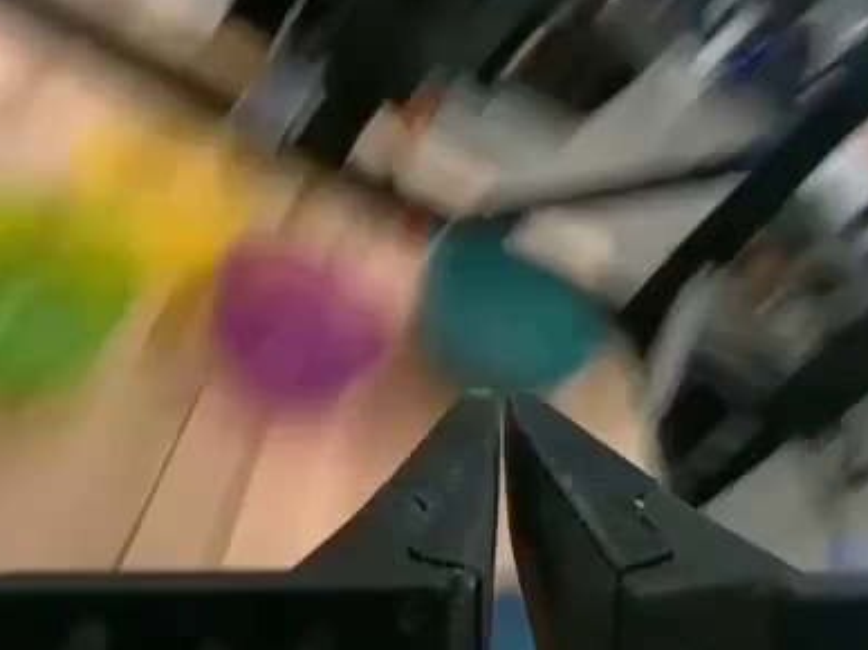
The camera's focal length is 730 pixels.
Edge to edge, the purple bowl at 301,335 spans 11.3 centimetres.
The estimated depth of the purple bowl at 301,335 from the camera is 50.0 centimetres.
